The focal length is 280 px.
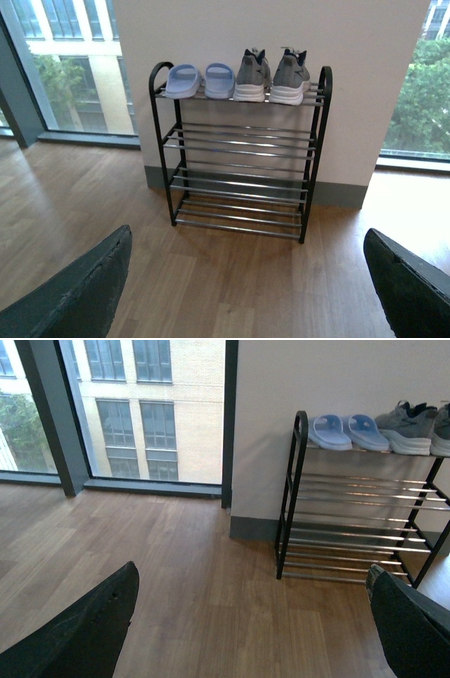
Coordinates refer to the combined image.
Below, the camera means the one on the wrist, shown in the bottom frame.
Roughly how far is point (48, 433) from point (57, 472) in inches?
7.80

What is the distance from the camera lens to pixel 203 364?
46.05 inches

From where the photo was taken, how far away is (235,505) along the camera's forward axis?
1.10 meters

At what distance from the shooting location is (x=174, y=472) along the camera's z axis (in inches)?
58.05

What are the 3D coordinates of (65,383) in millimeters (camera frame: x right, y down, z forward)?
(-735, -590, 1279)

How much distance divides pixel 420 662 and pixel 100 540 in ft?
4.02

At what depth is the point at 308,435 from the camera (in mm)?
786

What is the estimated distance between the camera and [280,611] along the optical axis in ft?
2.90

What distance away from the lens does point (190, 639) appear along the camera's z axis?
2.635 feet

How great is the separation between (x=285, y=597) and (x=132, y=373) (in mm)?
1127

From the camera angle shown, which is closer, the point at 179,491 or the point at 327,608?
the point at 327,608

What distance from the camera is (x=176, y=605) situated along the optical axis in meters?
0.90

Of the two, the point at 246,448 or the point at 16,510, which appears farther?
the point at 16,510

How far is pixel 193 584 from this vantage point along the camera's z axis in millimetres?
976

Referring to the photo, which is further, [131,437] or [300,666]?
[131,437]

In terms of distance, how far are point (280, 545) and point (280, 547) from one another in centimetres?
1.1

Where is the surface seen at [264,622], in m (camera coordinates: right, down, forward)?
(0.121, 0.334, 0.849)
